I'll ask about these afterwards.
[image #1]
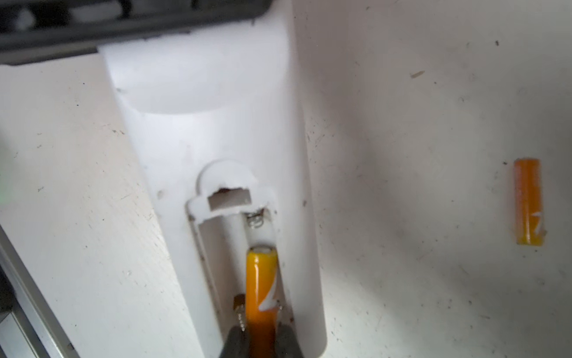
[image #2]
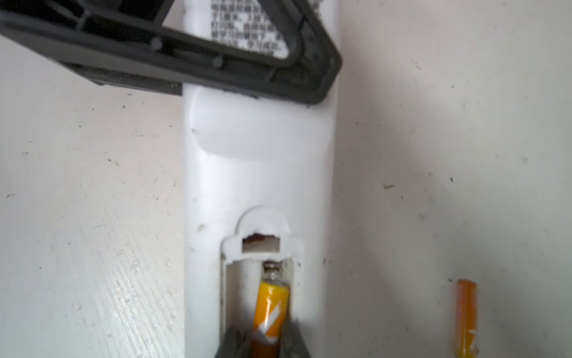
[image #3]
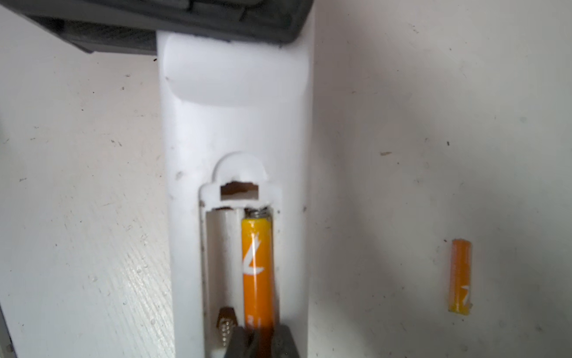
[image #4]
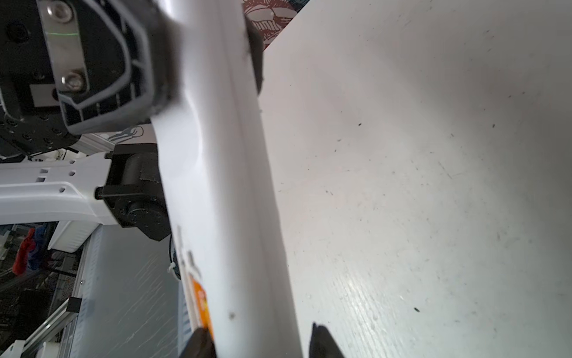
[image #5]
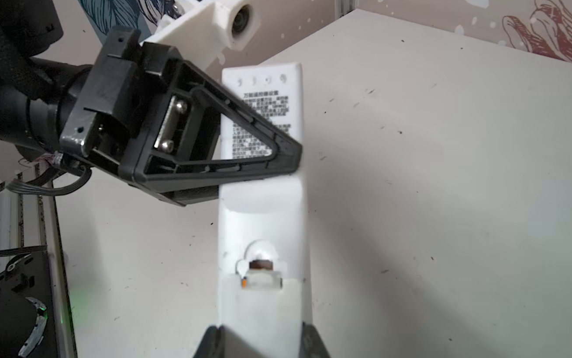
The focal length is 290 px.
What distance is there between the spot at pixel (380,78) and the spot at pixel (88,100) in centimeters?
46.0

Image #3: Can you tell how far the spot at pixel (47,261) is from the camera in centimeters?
19.7

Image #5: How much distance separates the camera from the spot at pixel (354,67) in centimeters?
52.9

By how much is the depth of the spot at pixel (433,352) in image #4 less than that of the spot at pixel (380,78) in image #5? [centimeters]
29.3

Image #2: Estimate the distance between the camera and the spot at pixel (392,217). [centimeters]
21.6

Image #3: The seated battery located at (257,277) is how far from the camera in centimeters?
9.3

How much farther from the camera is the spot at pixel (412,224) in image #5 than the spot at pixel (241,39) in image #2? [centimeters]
24.5

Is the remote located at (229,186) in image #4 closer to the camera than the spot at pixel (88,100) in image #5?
yep

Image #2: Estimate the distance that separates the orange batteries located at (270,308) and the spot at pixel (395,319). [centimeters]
13.6

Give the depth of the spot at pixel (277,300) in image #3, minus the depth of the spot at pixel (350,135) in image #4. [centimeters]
-21.6

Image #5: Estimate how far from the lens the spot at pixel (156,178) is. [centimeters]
13.7

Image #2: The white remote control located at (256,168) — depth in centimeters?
8.4

